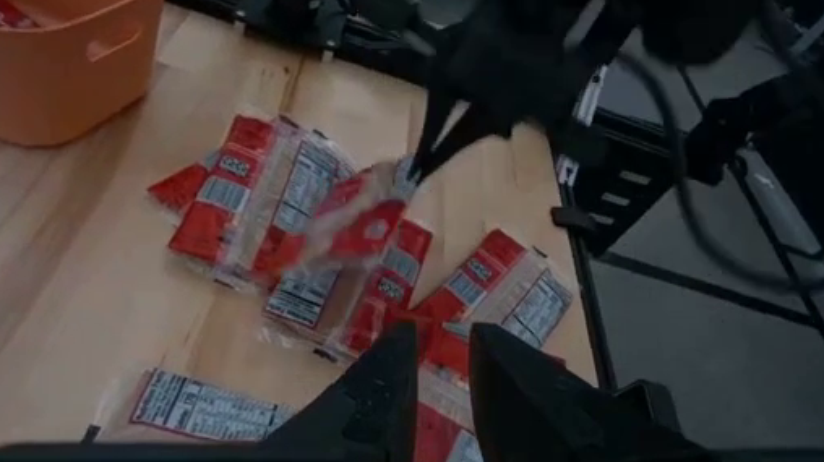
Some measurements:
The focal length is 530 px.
[request] Which side of the gripper, left or right, faces away from the barcode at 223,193 in the camera image?
a: right
b: left
[reply] a: right
[request] If every pixel's x were replaced by width minus x, which side would the orange basket at 38,80 land on, left or right?
a: left
b: right
[reply] b: right
[request] Suppose someone nudged the barcode closer to the gripper. In the camera's view, would it shift left or right?
a: left
b: right
[reply] b: right
[request] Would the orange basket at 38,80 have to move leftward in the picture to reach its centre?
a: no
b: yes
[reply] a: no
